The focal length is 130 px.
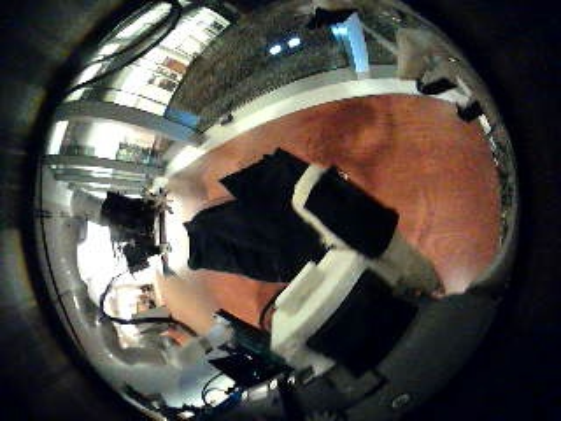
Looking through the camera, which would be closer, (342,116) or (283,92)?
(342,116)

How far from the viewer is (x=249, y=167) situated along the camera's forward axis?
308mm

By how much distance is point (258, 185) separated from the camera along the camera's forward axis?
288mm

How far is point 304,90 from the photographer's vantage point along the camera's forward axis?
559 mm

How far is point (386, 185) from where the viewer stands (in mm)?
189

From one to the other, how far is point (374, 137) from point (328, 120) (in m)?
0.10

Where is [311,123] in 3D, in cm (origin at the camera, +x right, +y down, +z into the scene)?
(7.9, -19.0, 26.5)

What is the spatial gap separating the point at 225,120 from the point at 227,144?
0.62m

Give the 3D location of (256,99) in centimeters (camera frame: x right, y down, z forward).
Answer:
(-13.1, -72.4, 72.7)

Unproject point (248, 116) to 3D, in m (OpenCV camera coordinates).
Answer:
(-0.185, -0.591, 0.751)

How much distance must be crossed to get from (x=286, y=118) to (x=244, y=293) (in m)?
0.50

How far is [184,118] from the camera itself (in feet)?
2.90

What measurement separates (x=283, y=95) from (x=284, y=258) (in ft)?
2.75

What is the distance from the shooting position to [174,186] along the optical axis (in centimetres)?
66.0

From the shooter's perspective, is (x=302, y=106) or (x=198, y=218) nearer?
(x=198, y=218)

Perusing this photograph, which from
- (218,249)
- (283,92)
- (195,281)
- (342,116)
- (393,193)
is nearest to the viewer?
(393,193)

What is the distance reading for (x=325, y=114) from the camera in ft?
0.81

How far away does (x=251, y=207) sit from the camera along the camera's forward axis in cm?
29.1

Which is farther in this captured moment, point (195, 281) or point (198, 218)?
point (195, 281)

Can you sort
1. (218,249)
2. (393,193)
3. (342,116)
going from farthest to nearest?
(218,249), (342,116), (393,193)

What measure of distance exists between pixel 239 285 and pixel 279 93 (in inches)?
37.88

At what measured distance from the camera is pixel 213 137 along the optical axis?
0.95 m

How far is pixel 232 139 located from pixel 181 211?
0.45 m
